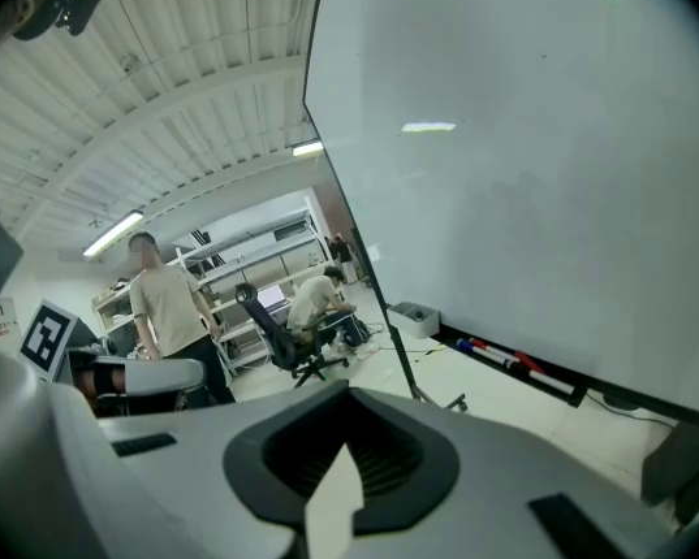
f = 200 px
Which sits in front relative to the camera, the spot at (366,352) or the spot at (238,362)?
The spot at (366,352)
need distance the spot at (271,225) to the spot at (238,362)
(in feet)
7.0 feet
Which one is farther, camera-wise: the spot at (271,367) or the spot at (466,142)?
The spot at (271,367)
